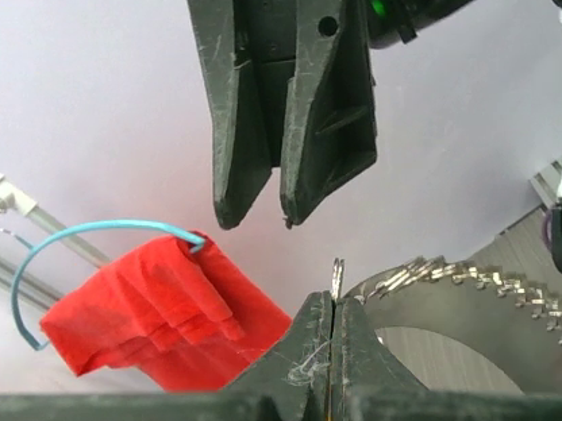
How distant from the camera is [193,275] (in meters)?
0.620

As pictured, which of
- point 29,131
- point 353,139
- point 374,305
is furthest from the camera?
point 29,131

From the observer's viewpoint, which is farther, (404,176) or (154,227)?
(404,176)

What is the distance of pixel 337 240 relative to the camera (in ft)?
2.775

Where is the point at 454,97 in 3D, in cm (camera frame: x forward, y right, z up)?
(72.1, 24.0, 15.6)

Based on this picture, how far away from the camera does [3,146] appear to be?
803mm

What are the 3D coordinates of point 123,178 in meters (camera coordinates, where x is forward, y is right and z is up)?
(0.817, -0.231, 0.046)

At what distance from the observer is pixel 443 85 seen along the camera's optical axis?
714 mm

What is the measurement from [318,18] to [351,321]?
5.53 inches

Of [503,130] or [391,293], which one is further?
[503,130]

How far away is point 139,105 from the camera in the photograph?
76.0 centimetres

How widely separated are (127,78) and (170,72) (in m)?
0.060

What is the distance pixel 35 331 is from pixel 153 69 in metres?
0.468

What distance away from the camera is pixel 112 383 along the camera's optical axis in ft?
3.038

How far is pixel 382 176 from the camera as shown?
78.5 cm

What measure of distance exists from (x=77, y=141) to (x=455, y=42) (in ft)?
1.774

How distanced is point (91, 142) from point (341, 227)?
0.386 metres

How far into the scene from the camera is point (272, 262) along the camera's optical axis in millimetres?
875

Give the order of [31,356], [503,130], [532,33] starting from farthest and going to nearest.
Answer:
[31,356] > [503,130] > [532,33]

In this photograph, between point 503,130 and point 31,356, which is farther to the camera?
point 31,356

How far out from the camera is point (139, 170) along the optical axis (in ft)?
2.653

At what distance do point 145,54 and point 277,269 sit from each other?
37.9 centimetres

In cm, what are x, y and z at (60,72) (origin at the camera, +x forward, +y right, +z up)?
(74.5, -29.1, 18.2)
